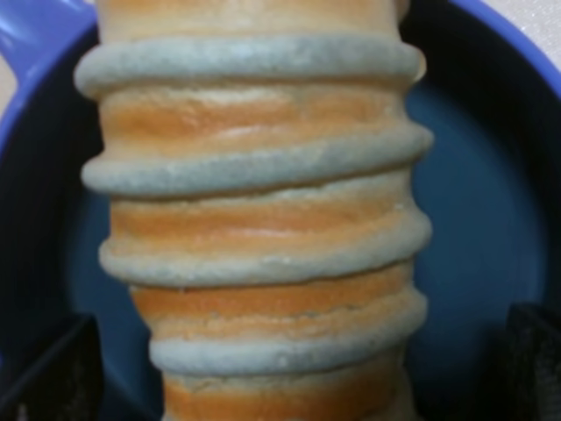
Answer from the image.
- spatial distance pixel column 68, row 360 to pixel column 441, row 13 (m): 0.10
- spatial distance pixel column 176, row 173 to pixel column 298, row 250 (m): 0.02
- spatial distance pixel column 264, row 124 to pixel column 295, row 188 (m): 0.01
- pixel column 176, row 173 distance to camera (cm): 8
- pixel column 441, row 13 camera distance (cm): 12
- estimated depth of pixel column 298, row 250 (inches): 3
